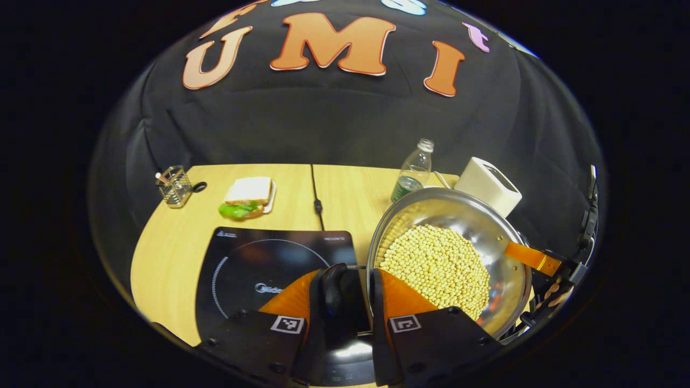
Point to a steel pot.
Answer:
(500, 253)

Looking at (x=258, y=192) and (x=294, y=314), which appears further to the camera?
(x=258, y=192)

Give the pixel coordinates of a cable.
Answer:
[316,201]

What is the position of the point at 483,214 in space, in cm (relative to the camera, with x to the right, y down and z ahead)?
(23.2, 3.9, 21.7)

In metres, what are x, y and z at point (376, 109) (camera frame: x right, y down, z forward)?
(0.103, -0.317, 0.493)

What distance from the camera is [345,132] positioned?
1.800 feet

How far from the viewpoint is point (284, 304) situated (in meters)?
0.08

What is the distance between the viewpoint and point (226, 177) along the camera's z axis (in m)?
0.49

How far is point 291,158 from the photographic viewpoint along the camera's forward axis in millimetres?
600

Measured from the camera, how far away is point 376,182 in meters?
0.56

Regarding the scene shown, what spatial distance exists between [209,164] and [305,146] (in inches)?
17.47

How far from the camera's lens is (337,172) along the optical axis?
1.907 feet

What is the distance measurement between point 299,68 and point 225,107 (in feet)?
0.96

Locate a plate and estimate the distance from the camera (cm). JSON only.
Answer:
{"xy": [269, 206], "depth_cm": 39.1}

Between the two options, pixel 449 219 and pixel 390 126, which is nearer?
pixel 449 219

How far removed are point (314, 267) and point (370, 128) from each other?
50.7 centimetres

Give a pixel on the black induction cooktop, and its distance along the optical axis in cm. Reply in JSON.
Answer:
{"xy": [242, 263], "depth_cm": 22.6}

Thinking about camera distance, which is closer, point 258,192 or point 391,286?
point 391,286

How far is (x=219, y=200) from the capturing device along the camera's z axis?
1.294 ft

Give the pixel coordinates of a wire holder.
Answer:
(175, 186)

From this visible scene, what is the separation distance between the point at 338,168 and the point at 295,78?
38.8 centimetres

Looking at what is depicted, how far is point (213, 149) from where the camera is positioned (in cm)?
51.3
